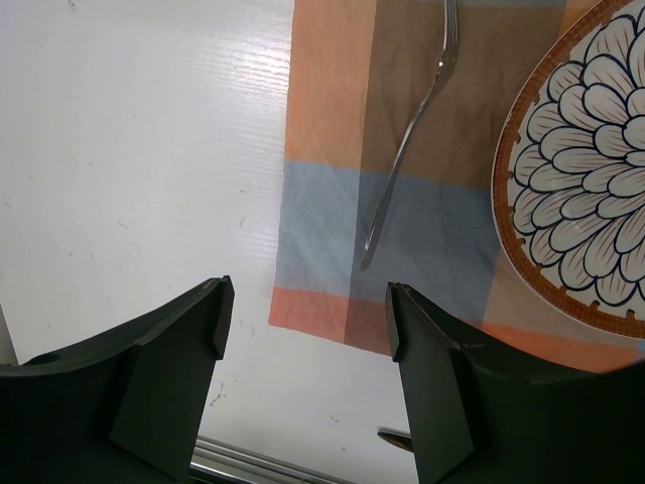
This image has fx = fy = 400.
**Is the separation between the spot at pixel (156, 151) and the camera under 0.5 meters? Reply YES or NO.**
YES

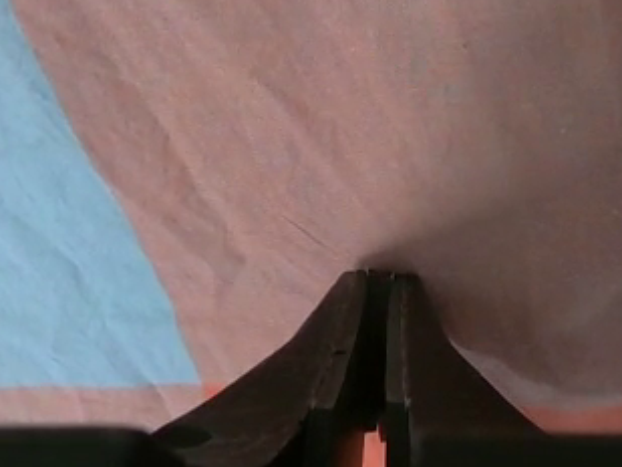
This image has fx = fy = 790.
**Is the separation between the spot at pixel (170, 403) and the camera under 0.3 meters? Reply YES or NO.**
YES

